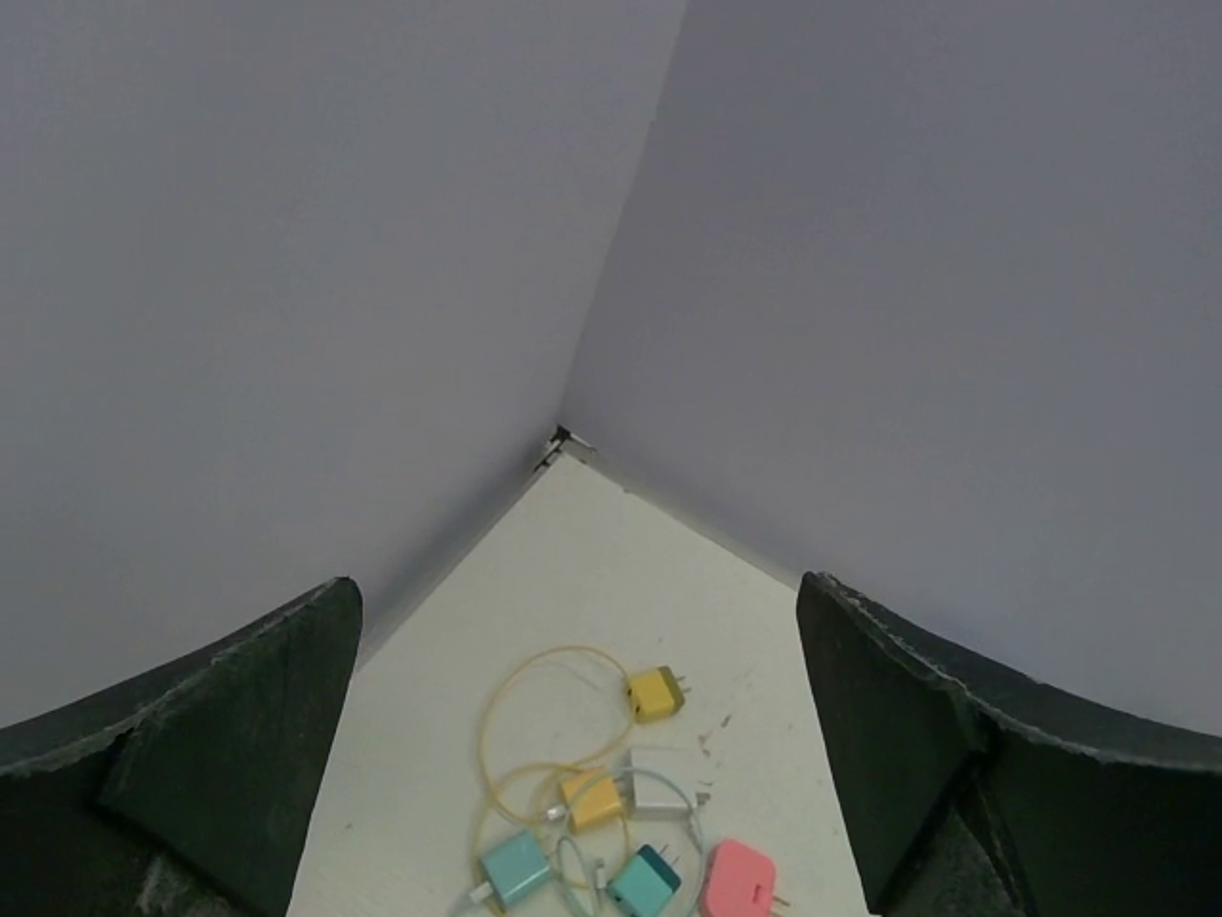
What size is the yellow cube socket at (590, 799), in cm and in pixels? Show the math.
Physical size ≈ 4.1 cm
Endpoints: (581, 775), (601, 824)
Size in pixels = √((601 - 581)² + (824 - 775)²) = 53 px
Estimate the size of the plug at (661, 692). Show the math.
Physical size ≈ 5.1 cm
Endpoints: (630, 702), (681, 686)
Size in pixels = √((681 - 630)² + (702 - 686)²) = 53 px
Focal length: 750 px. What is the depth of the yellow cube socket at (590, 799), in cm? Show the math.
Depth = focal length · physical size / size in pixels = 750 · 4.1 / 53 = 58.0 cm
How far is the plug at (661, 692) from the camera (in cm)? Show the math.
Depth = focal length · physical size / size in pixels = 750 · 5.1 / 53 = 72.2 cm
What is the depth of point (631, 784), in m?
0.631
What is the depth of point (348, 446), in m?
0.513
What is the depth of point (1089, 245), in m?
0.572
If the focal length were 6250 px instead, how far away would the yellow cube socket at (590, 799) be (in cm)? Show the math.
Depth = focal length · physical size / size in pixels = 6250 · 4.1 / 53 = 483.5 cm
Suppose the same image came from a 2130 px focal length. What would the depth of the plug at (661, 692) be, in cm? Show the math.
Depth = focal length · physical size / size in pixels = 2130 · 5.1 / 53 = 205.0 cm
